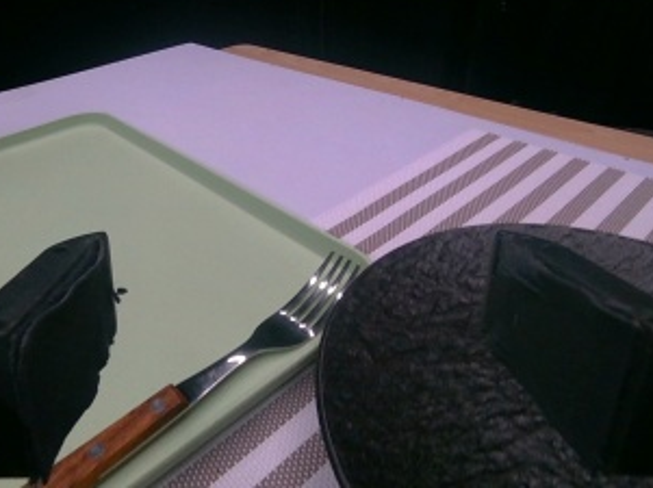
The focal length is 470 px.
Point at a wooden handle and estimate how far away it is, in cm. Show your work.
Position in the image: (107, 445)
Edges: (106, 428), (126, 456)
Size in the image = √((126 - 106)² + (456 - 428)²) = 34 px
True size ≈ 1.3 cm
Depth = focal length × true size / size in the image = 470 × 1.3 / 34 = 18.0 cm
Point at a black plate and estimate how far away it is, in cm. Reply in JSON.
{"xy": [432, 421], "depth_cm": 17.3}
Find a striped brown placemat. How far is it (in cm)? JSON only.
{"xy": [493, 178], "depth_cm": 33.7}
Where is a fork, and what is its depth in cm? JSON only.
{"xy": [293, 322], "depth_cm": 23.1}
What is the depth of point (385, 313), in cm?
21.2
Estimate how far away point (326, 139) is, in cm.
41.4
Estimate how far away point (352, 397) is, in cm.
17.6
